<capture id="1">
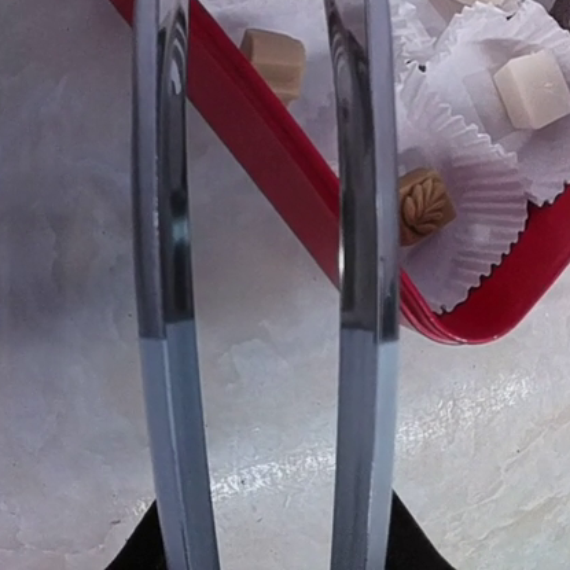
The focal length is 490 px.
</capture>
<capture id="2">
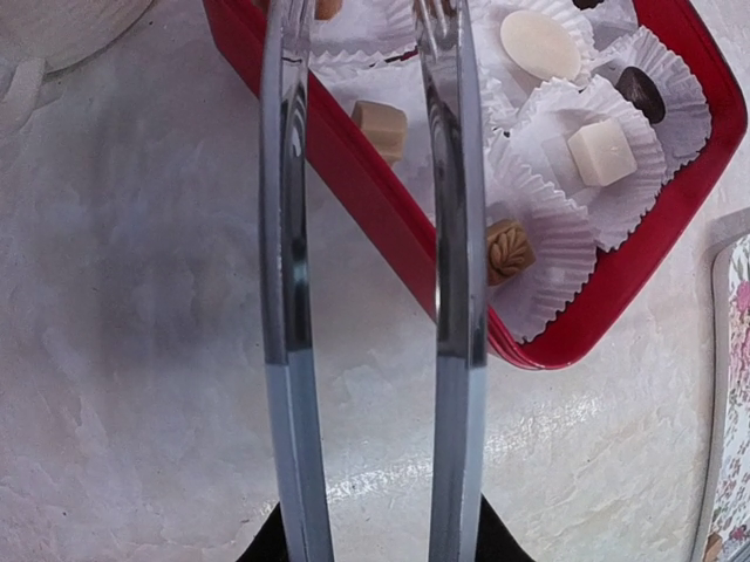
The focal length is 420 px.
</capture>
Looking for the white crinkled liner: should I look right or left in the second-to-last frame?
right
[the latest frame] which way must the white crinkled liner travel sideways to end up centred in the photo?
left
